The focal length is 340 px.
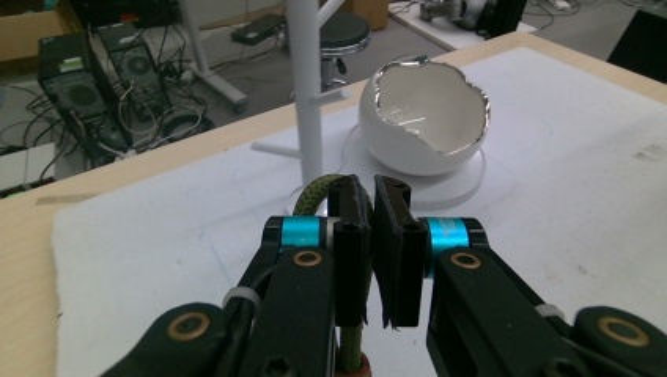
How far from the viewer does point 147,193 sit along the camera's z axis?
0.376 m

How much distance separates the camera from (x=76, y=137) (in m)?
1.303

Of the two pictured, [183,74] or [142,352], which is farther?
[183,74]

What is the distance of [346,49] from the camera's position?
1166mm

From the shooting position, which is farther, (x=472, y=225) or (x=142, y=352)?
(x=472, y=225)

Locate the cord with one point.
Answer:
(310,195)

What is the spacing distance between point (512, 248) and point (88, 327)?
378 millimetres

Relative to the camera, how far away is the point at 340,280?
8.3 centimetres

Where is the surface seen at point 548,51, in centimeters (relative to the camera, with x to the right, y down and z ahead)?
(42.3, -26.8, 66.1)

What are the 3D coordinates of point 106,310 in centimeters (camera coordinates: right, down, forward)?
(-18.9, 10.3, 28.2)

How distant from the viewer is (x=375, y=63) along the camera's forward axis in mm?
1960

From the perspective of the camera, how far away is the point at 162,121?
4.962 ft

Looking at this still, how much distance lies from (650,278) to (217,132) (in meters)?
0.504

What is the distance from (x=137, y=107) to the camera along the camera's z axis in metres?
1.492

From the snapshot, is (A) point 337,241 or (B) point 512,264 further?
(B) point 512,264

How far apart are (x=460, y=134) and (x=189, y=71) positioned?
178.0cm

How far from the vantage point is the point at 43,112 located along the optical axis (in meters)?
1.577

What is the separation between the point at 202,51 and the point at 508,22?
1509 mm
